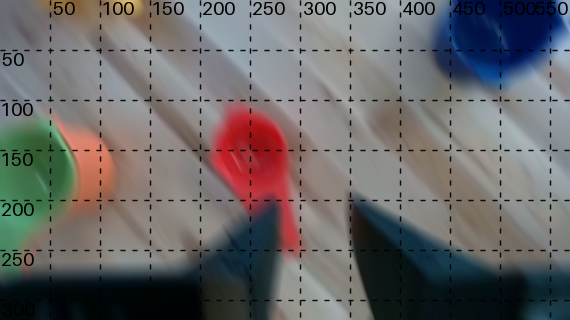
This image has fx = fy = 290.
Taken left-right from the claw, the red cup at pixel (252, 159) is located 0.046 meters to the left.
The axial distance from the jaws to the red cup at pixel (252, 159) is 0.151 meters.
